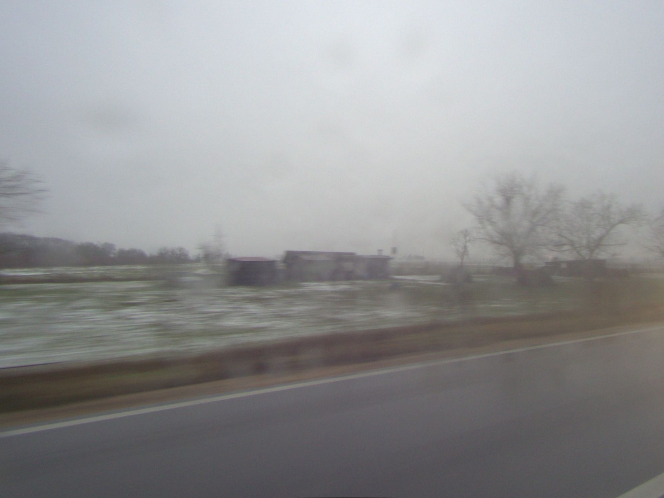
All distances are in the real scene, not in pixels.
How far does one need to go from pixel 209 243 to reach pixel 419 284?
19285mm

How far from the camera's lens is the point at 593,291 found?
15.4 meters

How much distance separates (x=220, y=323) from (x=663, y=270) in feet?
65.7

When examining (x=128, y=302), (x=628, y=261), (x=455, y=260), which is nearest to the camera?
(x=455, y=260)

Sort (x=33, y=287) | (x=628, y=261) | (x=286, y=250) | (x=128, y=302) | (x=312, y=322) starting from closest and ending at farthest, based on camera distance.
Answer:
1. (x=312, y=322)
2. (x=628, y=261)
3. (x=128, y=302)
4. (x=33, y=287)
5. (x=286, y=250)

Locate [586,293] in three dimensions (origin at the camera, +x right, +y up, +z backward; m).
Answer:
(9.77, -1.64, -15.27)

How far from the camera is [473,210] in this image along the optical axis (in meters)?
37.4

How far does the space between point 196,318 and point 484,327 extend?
34.3 feet

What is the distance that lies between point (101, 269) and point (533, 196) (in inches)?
1648

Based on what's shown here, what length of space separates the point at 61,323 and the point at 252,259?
2017 cm

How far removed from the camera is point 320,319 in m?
14.9

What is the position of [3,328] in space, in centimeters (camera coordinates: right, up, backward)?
(-1075, -251, -1385)

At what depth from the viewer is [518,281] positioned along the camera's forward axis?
36.2m

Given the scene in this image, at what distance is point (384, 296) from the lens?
24739 mm

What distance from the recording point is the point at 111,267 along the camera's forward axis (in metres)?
41.2

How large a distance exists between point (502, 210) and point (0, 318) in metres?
34.6

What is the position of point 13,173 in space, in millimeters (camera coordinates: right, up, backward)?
(-22656, 5136, -30160)

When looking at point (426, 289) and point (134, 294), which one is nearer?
point (134, 294)

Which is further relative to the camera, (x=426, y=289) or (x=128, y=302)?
(x=426, y=289)

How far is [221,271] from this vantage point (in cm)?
3395

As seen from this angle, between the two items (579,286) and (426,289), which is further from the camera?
(426,289)

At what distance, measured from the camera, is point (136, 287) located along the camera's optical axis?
96.6 feet

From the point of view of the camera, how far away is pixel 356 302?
21.2 meters
